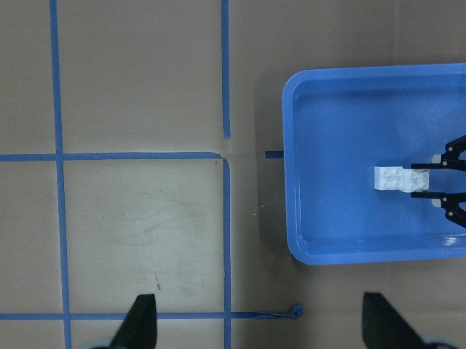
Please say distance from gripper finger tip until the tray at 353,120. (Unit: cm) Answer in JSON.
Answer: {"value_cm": 38.6}
